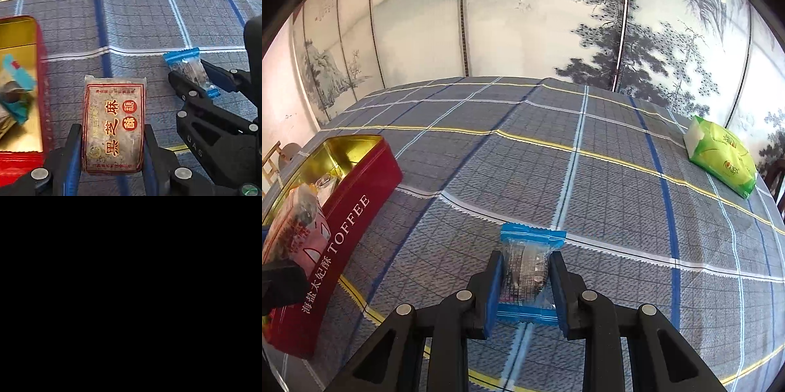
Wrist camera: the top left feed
grip width for the flat sesame-cake packet near [114, 118]: 29 mm.
closer to viewer the small blue-ended candy wrapper near [181, 59] vs the flat sesame-cake packet near [114, 118]: The flat sesame-cake packet.
true distance the flat sesame-cake packet near [114, 118] to the small blue-ended candy wrapper near [181, 59]: 142 mm.
longest extent of the flat sesame-cake packet near [114, 118]: 49 mm.
